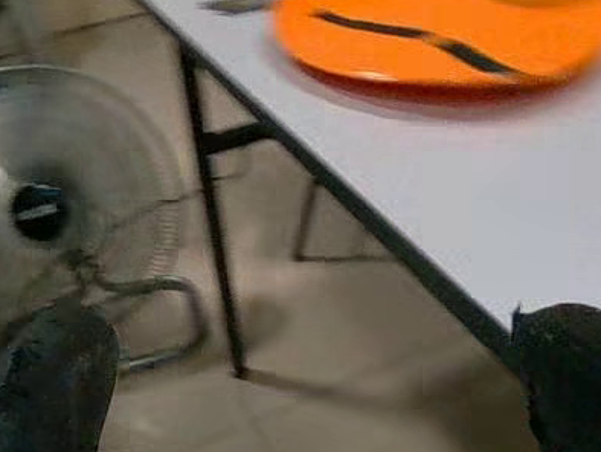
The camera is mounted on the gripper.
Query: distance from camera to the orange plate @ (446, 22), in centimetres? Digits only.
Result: 45.3
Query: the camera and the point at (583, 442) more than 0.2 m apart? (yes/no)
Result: No.
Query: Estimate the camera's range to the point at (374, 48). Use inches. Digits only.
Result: 16.8
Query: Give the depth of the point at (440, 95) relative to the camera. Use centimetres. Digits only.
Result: 38.4
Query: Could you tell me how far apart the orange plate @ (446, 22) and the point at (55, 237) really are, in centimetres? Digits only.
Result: 73.9
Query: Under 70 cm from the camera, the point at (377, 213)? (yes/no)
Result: Yes.
